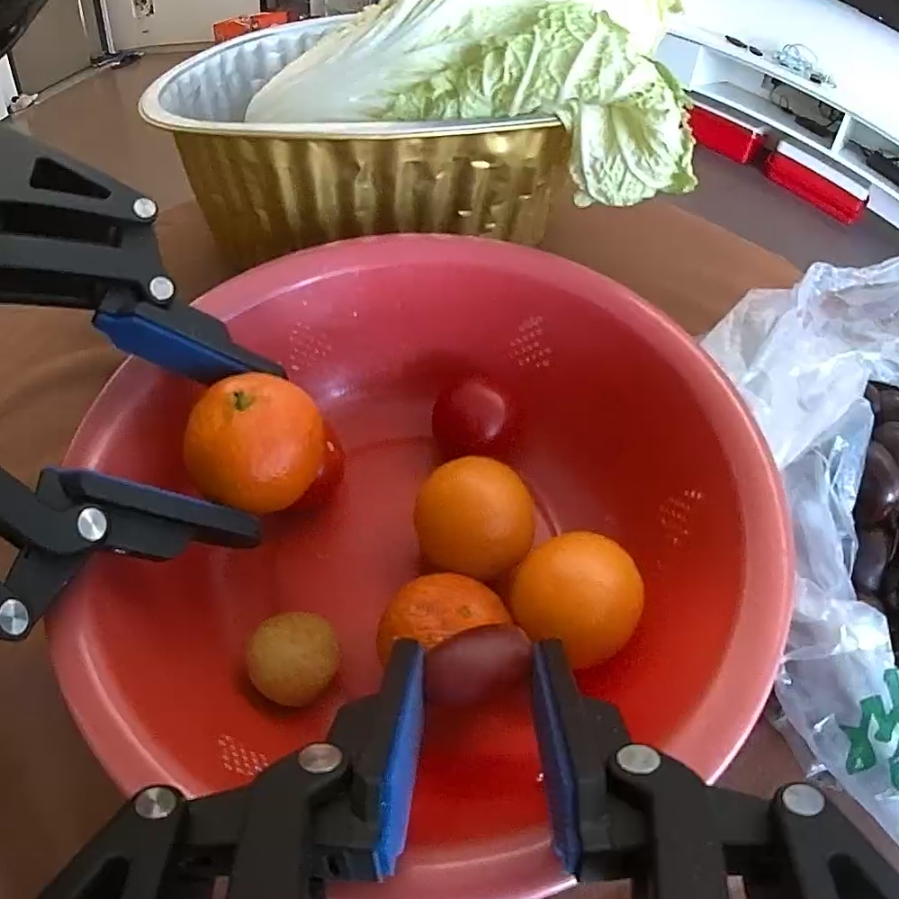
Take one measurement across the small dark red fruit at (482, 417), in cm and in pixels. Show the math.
Physical size ≈ 2.8 cm
Edge pixels: (432, 418), (515, 417)
Apparent size = √((515 - 432)² + (418 - 417)²) = 83 px
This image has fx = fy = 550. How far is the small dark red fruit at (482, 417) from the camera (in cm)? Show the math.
Distance = focal length · physical size / apparent size = 550 · 2.8 / 83 = 18.6 cm
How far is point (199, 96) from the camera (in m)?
0.217
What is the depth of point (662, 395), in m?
0.158
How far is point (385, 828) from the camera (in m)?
0.070
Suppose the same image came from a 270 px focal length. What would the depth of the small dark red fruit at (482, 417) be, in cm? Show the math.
Distance = focal length · physical size / apparent size = 270 · 2.8 / 83 = 9.1 cm
